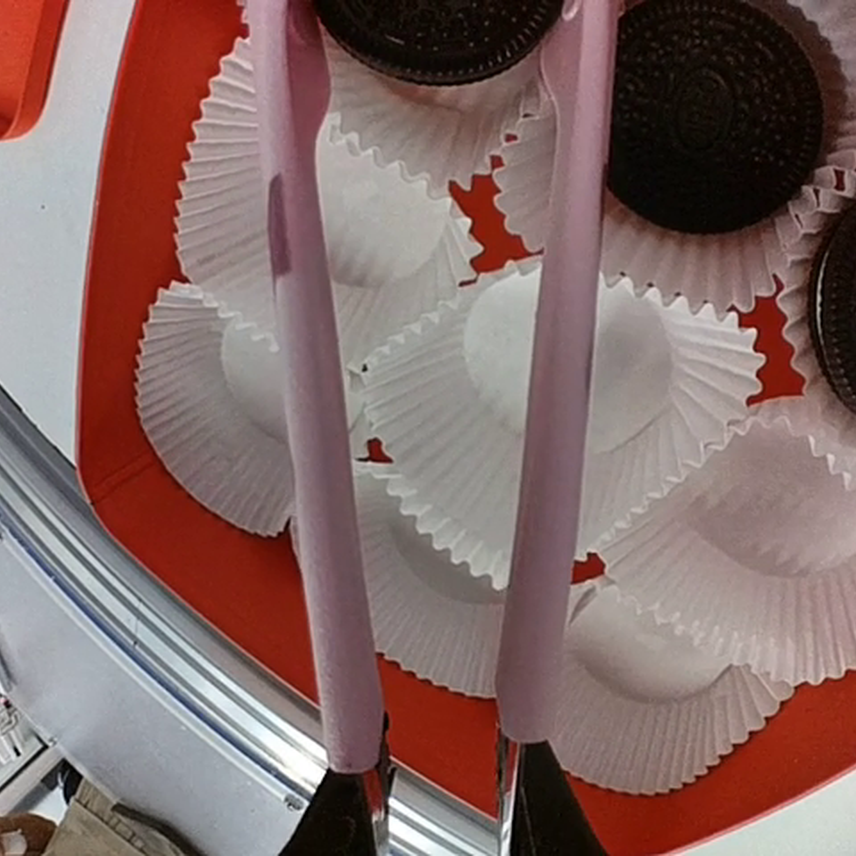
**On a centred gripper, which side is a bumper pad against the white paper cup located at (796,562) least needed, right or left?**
left

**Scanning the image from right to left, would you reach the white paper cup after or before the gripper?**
before

